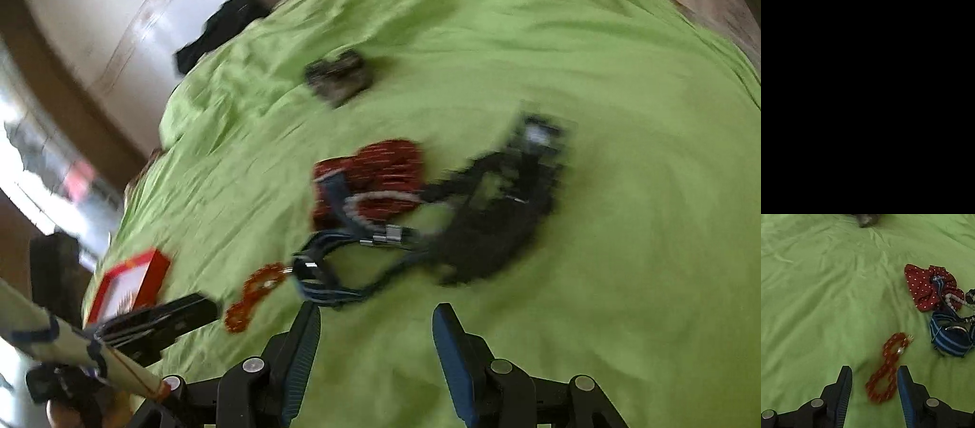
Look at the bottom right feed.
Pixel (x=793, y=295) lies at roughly 169 millimetres from the camera.
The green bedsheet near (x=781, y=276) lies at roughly 181 millimetres from the camera.
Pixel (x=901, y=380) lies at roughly 100 millimetres from the camera.
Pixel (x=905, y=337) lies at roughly 169 millimetres from the camera.
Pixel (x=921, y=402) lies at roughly 77 millimetres from the camera.
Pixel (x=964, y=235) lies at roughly 349 millimetres from the camera.
